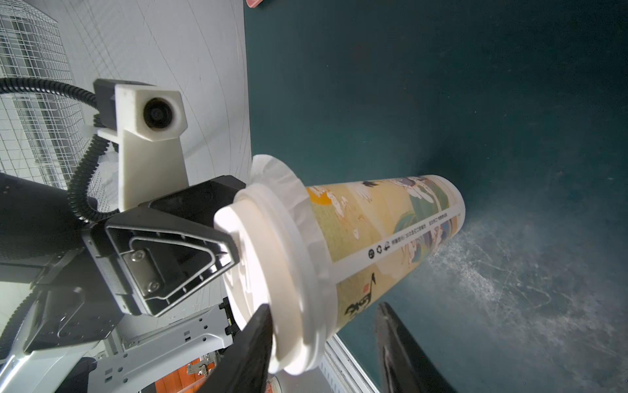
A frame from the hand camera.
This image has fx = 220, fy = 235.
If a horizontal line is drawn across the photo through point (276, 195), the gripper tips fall below it.
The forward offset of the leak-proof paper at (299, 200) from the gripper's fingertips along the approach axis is 1.0 inches.
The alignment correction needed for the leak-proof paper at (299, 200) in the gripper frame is 0.3 inches to the left and 1.6 inches up.
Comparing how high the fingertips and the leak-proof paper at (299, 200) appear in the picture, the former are lower.
